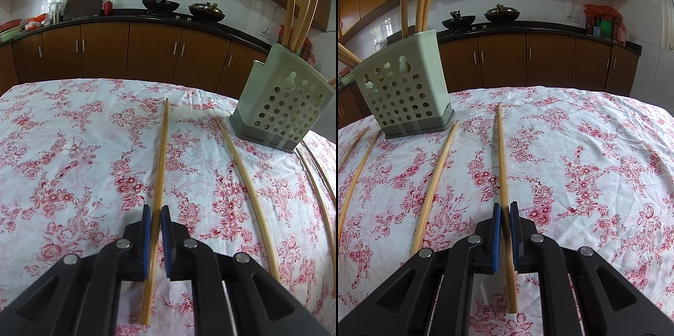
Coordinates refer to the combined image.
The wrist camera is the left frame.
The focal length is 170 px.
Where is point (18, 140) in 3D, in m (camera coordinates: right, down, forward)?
(-0.182, -0.036, 0.146)

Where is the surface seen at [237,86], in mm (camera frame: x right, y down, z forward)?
(611, -699, 1257)

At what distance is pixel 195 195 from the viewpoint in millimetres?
148

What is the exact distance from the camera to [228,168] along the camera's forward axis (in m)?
0.179

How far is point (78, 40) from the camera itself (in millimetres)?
879

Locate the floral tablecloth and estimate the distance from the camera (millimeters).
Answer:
[44,161], 137 millimeters

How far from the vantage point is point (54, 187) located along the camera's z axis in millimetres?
123

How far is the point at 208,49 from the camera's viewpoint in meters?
1.020

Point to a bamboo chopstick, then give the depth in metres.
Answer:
[161,155], 0.169 metres

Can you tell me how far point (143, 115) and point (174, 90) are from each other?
104mm

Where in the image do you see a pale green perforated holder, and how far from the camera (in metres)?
[285,106], 0.174 metres

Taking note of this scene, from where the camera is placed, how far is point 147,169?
15.6cm

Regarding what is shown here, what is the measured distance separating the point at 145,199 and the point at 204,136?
11.5 centimetres

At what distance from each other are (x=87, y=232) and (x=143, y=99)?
0.202 m

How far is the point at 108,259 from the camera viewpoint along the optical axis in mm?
64

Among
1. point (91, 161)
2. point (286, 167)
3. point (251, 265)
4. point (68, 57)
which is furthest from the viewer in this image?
point (68, 57)

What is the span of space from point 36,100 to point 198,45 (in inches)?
47.80

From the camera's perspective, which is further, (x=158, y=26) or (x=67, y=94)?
(x=158, y=26)

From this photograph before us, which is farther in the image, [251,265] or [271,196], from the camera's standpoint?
[271,196]

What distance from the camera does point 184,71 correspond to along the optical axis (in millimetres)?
1175
